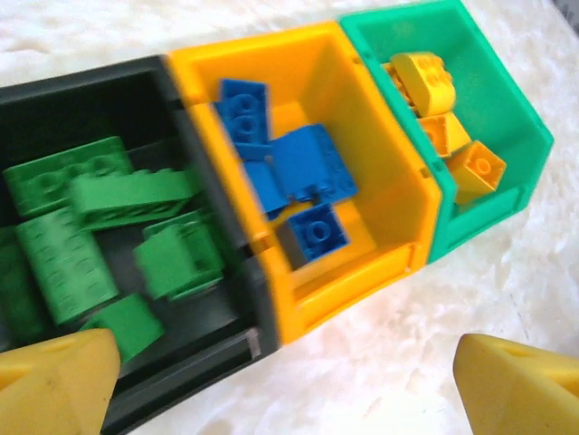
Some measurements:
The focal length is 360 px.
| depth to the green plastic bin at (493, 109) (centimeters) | 28.5 |
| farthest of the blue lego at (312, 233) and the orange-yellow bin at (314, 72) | orange-yellow bin |
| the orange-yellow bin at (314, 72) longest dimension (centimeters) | 18.0 |
